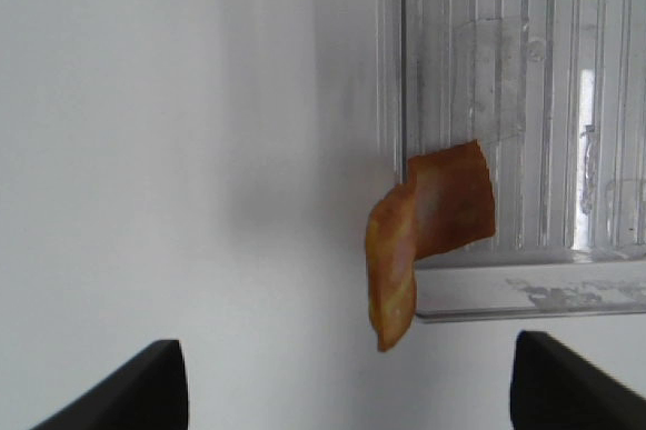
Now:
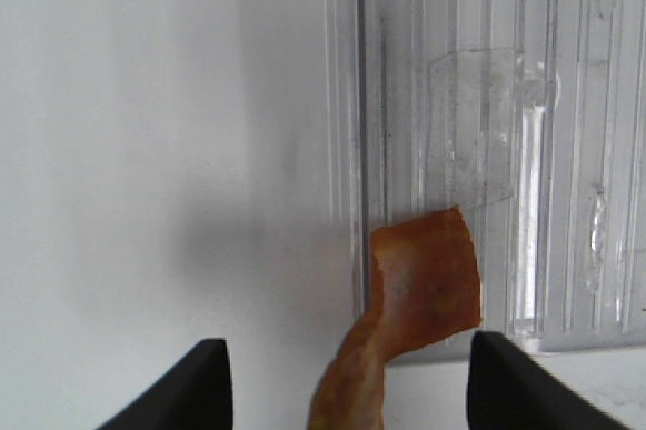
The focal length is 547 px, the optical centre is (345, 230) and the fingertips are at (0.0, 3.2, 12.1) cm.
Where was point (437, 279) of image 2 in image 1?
[460, 198]
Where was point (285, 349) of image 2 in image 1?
[341, 253]
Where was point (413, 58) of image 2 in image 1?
[442, 25]
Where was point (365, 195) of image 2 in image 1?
[404, 131]
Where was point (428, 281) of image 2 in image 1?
[453, 199]
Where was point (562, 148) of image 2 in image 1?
[560, 95]
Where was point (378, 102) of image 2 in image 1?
[415, 59]
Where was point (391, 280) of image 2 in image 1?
[424, 198]
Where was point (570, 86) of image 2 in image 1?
[566, 45]
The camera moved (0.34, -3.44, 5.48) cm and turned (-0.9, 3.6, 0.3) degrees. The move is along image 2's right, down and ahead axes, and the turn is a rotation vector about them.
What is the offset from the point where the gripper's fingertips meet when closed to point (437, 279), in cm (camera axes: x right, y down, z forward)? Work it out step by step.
Match in image 1: (460, 198)
Lens distortion: small
With the camera's turn undone = (460, 198) rotated by (0.9, -3.6, -0.3) degrees = (424, 189)
Parallax in y = 189 − 279 = -90 px
Pixels from centre = 189 − 230 = -41 px
Depth = (focal length × move down − pixels from centre × move ahead) ÷ parallax = (547 × (-3.44) − (-41) × 5.48) ÷ (-90) = (-1881.68 − (-224.68)) ÷ (-90) = -1657 ÷ (-90) = 18.4 cm
Right of the camera = (x − centre x) × depth ÷ focal length = (437 − 345) × 18.4 ÷ 547 = 3.1 cm
Down from the camera = (y − centre y) × depth ÷ focal length = (279 − 230) × 18.4 ÷ 547 = 1.6 cm
From the fingertips = (right, down, depth) − fingertips = (3.1, 1.6, 18.4) − (0.0, 3.2, 12.1) = (3.1, -1.6, 6.3) cm
Between the fingers? no
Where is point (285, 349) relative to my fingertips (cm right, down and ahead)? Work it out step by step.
Match in image 1: (341, 253)
Lens distortion: small
With the camera's turn undone = (341, 253) rotated by (0.9, -3.6, -0.3) degrees = (307, 245)
Parallax in y = 245 − 349 = -104 px
Pixels from centre = 245 − 230 = 15 px
Depth = (focal length × move down − pixels from centre × move ahead) ÷ parallax = (547 × (-3.44) − 15 × 5.48) ÷ (-104) = (-1881.68 − 82.2) ÷ (-104) = -1963.88 ÷ (-104) = 18.9 cm
Right of the camera = (x − centre x) × depth ÷ focal length = (285 − 345) × 18.9 ÷ 547 = -2.1 cm
Down from the camera = (y − centre y) × depth ÷ focal length = (349 − 230) × 18.9 ÷ 547 = 4.1 cm
From the fingertips = (right, down, depth) − fingertips = (-2.1, 4.1, 18.9) − (0.0, 3.2, 12.1) = (-2.1, 0.9, 6.8) cm
Between the fingers? no
